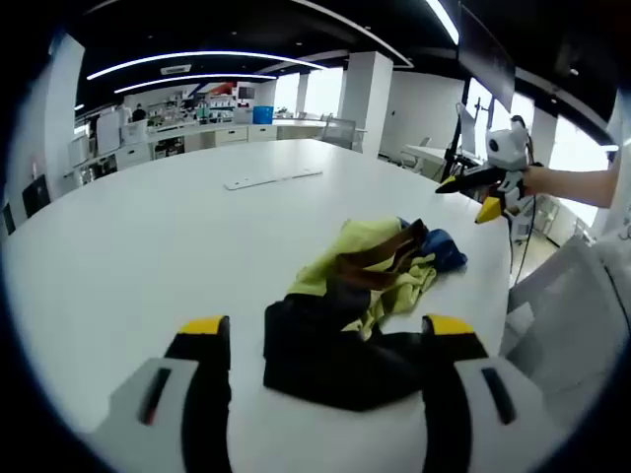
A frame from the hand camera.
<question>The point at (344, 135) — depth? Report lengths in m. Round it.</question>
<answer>2.83 meters</answer>
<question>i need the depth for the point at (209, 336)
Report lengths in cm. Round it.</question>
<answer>8 centimeters</answer>
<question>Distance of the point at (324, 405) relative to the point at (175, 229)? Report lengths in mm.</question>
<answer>343 millimeters</answer>
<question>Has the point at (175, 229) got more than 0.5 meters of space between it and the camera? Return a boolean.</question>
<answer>false</answer>
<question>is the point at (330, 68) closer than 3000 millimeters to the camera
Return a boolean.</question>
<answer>false</answer>
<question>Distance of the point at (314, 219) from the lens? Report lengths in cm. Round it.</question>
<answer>38 centimeters</answer>
